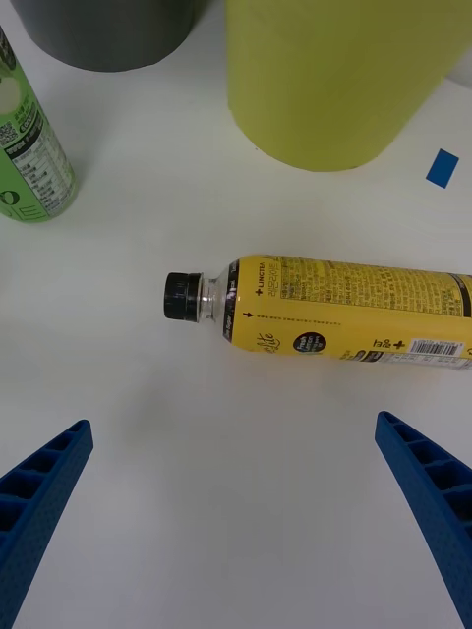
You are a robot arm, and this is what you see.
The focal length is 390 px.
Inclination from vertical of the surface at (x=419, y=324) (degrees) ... 64°
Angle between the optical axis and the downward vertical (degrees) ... 17°
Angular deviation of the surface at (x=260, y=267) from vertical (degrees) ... 65°
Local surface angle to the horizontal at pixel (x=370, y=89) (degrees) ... 86°
